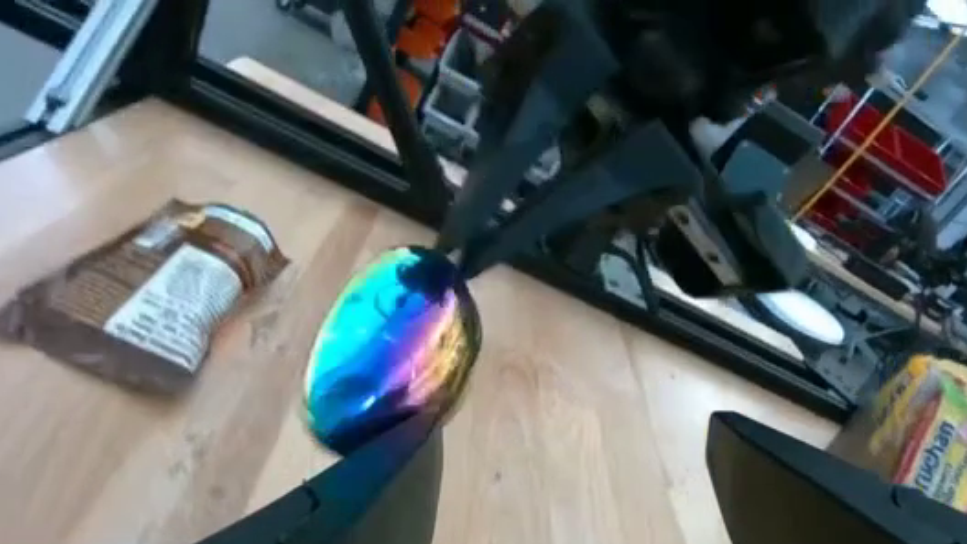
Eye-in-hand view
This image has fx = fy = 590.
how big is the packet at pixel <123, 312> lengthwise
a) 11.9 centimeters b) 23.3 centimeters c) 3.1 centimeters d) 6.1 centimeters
a) 11.9 centimeters
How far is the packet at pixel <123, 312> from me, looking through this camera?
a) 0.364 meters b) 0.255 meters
b) 0.255 meters
